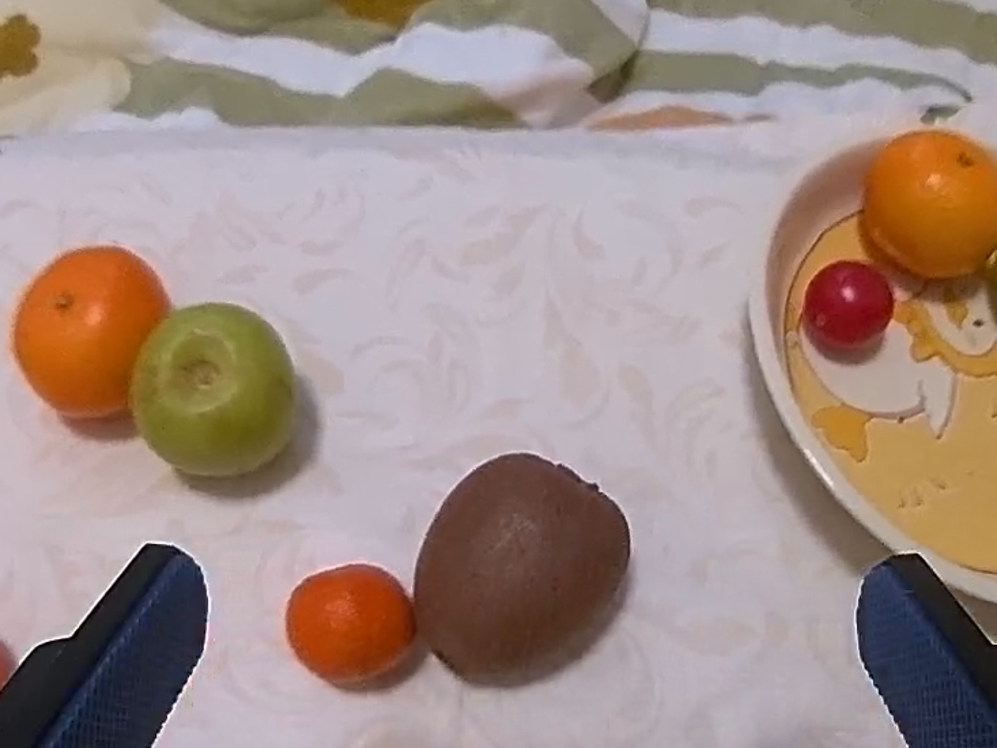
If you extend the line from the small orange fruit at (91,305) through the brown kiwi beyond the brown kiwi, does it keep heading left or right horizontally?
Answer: right
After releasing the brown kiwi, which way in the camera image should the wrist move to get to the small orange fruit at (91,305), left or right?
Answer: left
